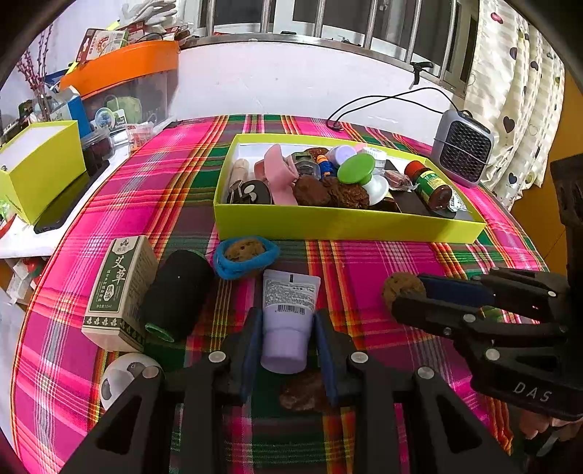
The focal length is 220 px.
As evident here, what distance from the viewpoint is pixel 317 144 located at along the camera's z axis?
0.840 feet

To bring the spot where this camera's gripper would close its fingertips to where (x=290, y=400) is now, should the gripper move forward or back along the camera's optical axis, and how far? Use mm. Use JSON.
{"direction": "back", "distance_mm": 30}

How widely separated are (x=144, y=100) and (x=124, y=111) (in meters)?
0.051

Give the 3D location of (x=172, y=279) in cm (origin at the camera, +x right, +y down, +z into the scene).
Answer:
(-6.2, 1.2, 10.8)

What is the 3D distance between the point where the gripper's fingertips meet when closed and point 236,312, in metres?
0.032

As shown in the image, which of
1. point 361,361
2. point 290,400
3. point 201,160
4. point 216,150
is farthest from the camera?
point 216,150

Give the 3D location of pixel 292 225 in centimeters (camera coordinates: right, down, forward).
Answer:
(0.2, -2.2, 16.2)

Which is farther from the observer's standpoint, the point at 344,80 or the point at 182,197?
the point at 344,80

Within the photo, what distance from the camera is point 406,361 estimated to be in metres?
0.116

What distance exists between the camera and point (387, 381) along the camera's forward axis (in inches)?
2.48

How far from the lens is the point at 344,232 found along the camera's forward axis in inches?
6.77

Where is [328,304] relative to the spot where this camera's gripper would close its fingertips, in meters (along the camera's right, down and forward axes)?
(0.026, -0.004, 0.010)

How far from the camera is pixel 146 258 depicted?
12.5 centimetres

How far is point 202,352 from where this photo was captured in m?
0.113

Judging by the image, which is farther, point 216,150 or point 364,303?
point 216,150

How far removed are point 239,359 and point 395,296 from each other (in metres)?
0.095

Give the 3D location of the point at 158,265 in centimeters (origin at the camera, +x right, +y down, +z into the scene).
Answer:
(-9.8, 0.7, 14.8)

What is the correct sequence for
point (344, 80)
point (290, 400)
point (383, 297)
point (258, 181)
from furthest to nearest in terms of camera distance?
1. point (344, 80)
2. point (258, 181)
3. point (383, 297)
4. point (290, 400)

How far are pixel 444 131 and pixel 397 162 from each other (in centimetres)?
14.6

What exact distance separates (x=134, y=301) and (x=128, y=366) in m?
0.038

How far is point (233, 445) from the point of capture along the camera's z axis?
0.081 metres

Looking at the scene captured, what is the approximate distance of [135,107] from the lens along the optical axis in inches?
11.90

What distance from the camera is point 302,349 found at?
103mm

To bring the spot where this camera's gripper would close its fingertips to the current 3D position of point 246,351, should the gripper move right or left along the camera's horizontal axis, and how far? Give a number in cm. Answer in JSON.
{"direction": "left", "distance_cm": 1.7}

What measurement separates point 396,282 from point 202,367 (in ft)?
0.383

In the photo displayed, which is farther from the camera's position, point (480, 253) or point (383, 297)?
point (480, 253)

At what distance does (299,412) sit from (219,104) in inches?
25.74
